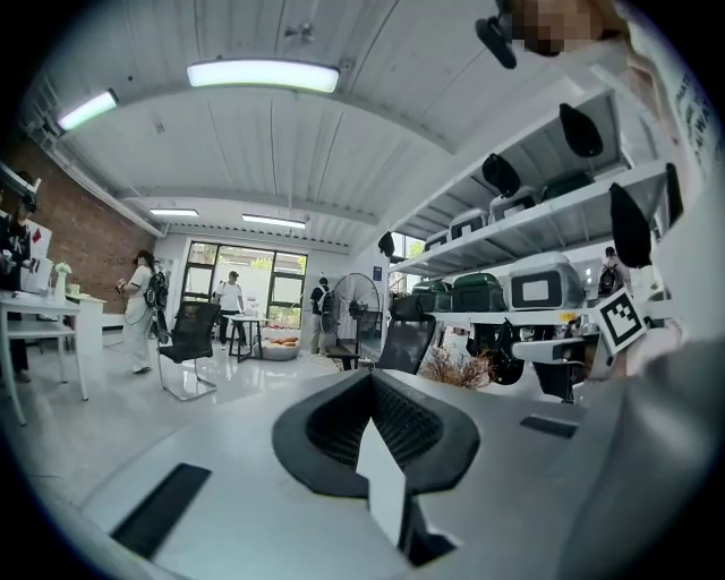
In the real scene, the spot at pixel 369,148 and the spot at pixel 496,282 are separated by 2.03 m, point to point.
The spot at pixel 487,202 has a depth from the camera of 1.06 m.
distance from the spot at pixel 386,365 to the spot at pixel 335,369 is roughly 2.04 m
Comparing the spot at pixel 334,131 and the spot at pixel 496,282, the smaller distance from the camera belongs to the spot at pixel 496,282.
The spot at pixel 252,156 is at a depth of 1.72 m.
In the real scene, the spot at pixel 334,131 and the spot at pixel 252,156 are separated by 1.21 m, point to point.
